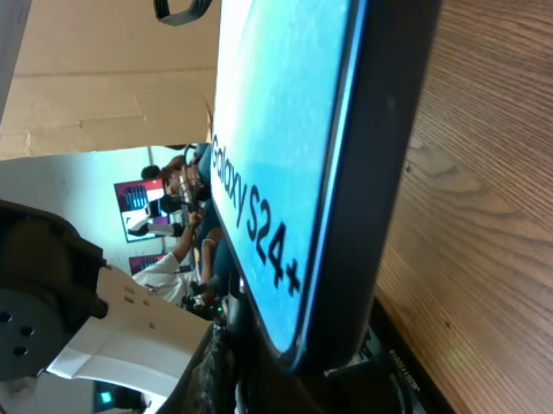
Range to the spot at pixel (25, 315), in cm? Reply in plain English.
The spot at pixel (25, 315) sits 18.2cm from the camera.
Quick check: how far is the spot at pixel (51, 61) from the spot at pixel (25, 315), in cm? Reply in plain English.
distance from the spot at pixel (51, 61) to the spot at pixel (25, 315) is roughly 60.0cm
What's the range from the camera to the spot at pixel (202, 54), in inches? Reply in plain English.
Looking through the camera, the spot at pixel (202, 54) is about 27.3in away.
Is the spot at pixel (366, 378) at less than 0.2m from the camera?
No
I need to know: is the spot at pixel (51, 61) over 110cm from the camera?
No
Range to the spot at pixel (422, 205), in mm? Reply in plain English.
The z-distance from the camera to the spot at pixel (422, 205) is 345mm.
